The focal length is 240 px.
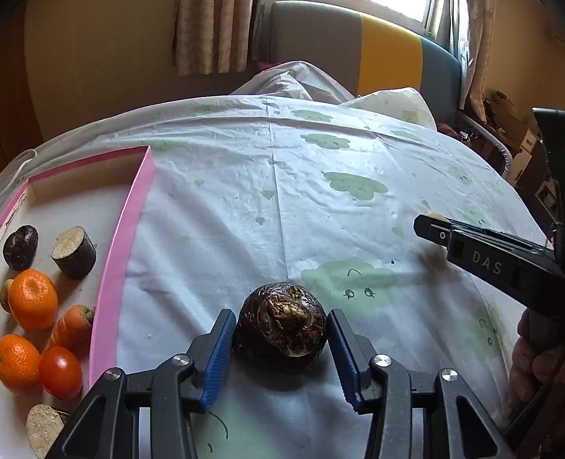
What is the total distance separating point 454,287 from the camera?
0.153m

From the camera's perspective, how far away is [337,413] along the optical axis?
9.0cm

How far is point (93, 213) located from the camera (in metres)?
0.165

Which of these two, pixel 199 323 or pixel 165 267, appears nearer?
pixel 199 323

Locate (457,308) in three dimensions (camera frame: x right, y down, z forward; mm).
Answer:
(136, 57, 139)

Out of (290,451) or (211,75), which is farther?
(211,75)

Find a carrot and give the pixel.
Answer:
(71,325)

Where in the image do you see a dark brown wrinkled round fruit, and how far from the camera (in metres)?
(282, 329), 0.098 metres

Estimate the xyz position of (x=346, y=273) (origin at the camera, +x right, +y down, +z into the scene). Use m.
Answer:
(0.044, 0.029, 0.155)

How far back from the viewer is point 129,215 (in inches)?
5.74

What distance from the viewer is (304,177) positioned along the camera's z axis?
9.13 inches

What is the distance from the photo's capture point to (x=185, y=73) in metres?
0.814

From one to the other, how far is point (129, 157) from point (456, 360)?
32.7 centimetres

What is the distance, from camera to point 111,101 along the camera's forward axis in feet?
2.983

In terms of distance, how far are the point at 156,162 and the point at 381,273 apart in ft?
0.810

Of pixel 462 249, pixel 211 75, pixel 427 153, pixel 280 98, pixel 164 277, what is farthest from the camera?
pixel 211 75

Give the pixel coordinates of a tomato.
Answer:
(60,372)

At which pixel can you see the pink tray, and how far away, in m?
[121, 263], 0.126 m

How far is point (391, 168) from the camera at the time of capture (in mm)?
273

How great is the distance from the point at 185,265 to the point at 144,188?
0.093m

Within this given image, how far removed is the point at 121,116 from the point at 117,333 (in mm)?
360
